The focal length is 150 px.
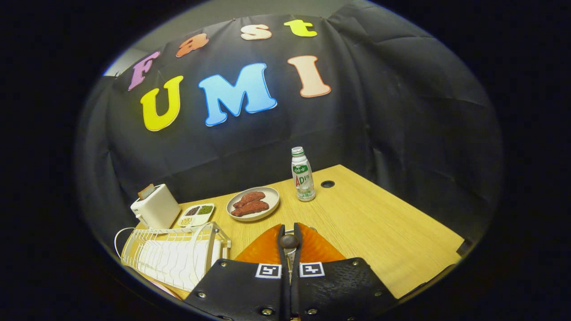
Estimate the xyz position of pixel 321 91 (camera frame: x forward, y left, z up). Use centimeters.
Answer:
(65.3, -17.6, 39.8)

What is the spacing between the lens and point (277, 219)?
1.291 ft

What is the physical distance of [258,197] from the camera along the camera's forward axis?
0.525 metres

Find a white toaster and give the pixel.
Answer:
(156, 208)

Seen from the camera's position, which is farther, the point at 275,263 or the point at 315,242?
the point at 315,242

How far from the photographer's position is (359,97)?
671 millimetres

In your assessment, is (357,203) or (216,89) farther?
(216,89)

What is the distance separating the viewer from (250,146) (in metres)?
0.673

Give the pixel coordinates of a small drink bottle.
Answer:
(302,175)

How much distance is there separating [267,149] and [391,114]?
0.637 metres

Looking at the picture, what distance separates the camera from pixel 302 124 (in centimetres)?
68.2

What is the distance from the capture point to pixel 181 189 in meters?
0.643

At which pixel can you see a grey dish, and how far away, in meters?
(253, 203), 0.479 meters

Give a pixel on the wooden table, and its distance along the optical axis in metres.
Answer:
(381, 224), 0.252 metres

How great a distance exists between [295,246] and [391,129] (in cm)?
74.0

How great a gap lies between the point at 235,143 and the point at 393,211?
2.220 ft

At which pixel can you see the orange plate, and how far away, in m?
(313, 248), 0.085 m

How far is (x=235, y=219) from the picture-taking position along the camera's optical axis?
1.411 ft

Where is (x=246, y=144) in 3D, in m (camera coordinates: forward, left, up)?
(0.669, 0.181, 0.084)

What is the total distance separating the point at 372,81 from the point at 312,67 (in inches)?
12.89

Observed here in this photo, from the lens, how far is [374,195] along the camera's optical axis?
376 mm

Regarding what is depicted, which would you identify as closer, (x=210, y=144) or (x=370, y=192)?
(x=370, y=192)

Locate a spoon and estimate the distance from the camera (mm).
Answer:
[289,241], 94 mm
